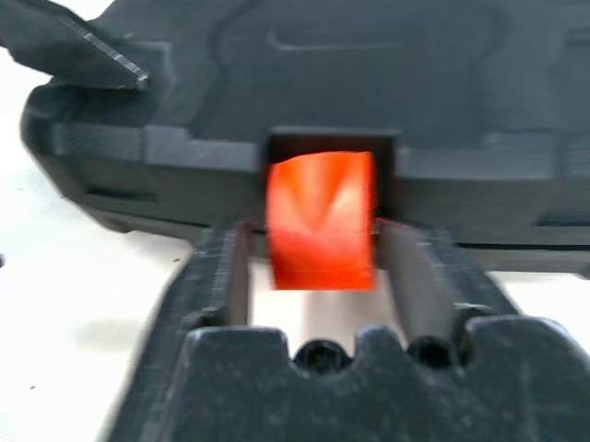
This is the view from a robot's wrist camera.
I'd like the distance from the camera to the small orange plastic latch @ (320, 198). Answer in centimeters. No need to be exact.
The camera is 9 centimeters from the small orange plastic latch @ (320, 198).
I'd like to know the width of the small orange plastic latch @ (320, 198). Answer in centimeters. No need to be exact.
It's about 3 centimeters across.
